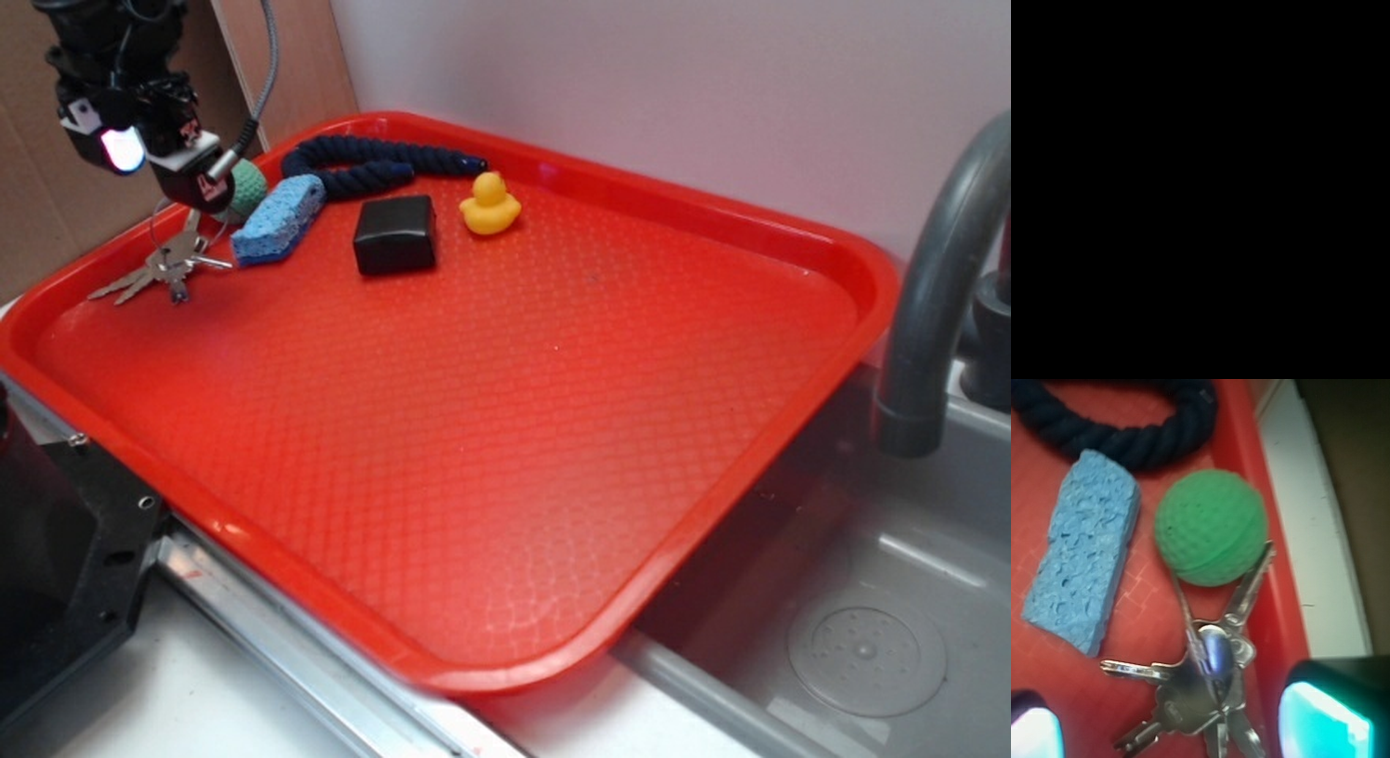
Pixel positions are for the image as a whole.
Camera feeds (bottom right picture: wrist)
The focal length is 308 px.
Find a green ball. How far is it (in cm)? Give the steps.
Location: (1212, 527)
Edges: (1211, 469), (1211, 586)
Apparent span = 586 - 469 = 117 px
Real span ~ 3.9 cm
Distance = focal length * real span / apparent span = 308 * 3.9 / 117 = 10.3 cm
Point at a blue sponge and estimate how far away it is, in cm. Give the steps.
Location: (1082, 554)
Edges: (1059, 636), (1113, 461)
Apparent span = sqrt((1113 - 1059)**2 + (636 - 461)**2) = 183 px
Real span ~ 6.5 cm
Distance = focal length * real span / apparent span = 308 * 6.5 / 183 = 10.9 cm
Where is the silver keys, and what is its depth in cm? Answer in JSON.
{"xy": [1202, 692], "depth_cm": 11.8}
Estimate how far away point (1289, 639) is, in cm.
11.7
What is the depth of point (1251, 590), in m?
0.119
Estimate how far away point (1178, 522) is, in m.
0.097
